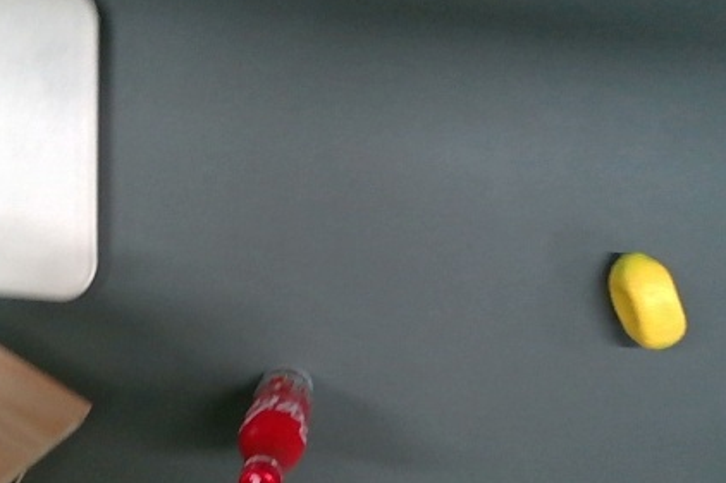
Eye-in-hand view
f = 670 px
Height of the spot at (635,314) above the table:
0.04 m.
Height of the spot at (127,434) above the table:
0.00 m.
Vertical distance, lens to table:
0.59 m.
